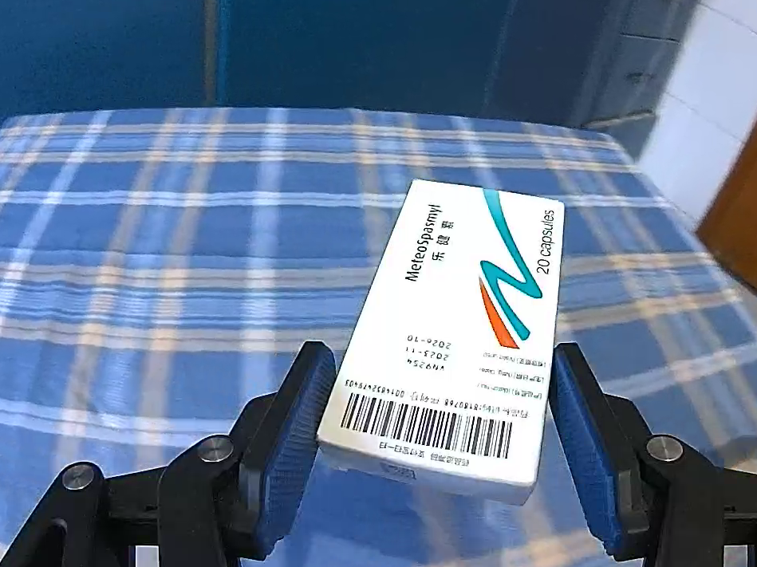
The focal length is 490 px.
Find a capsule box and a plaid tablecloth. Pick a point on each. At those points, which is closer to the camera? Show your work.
Capsule box: at (457, 343), depth ≈ 11.5 cm
Plaid tablecloth: at (98, 287), depth ≈ 20.9 cm
Depths: 11.5 < 20.9
Answer: capsule box
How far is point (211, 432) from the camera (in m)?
0.172
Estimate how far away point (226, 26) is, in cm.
47.8
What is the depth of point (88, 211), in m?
0.245
